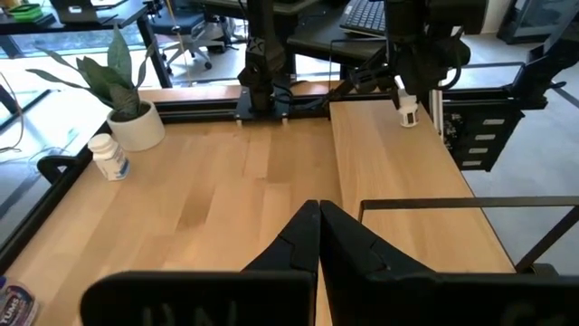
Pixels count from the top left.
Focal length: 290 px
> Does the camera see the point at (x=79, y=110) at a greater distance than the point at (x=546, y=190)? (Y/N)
Y
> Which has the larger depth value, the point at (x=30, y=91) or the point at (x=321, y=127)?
The point at (x=30, y=91)
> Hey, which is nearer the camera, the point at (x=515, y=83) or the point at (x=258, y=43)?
The point at (x=258, y=43)
